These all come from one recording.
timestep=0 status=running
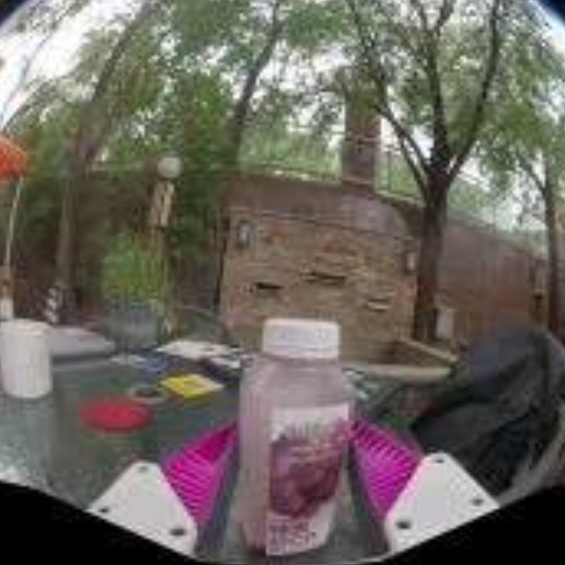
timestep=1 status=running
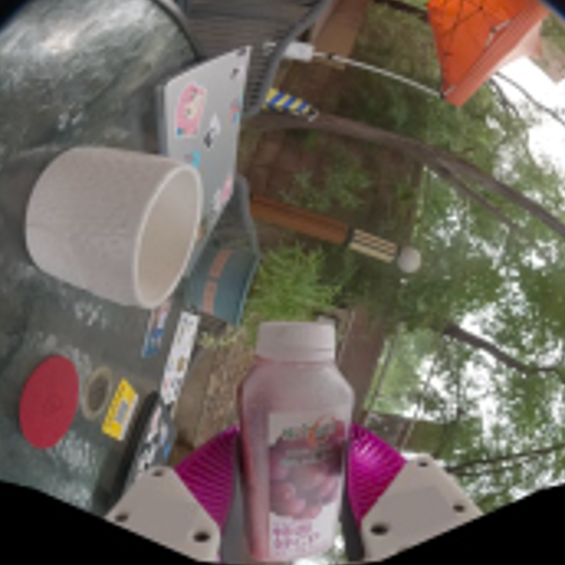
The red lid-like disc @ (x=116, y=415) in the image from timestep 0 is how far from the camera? Around 29 centimetres.
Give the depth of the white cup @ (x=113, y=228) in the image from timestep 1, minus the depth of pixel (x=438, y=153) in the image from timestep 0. -322 centimetres.
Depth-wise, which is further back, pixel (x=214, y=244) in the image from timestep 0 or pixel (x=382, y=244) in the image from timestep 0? Pixel (x=382, y=244) in the image from timestep 0.
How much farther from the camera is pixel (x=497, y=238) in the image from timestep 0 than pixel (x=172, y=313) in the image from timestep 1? 342 centimetres.
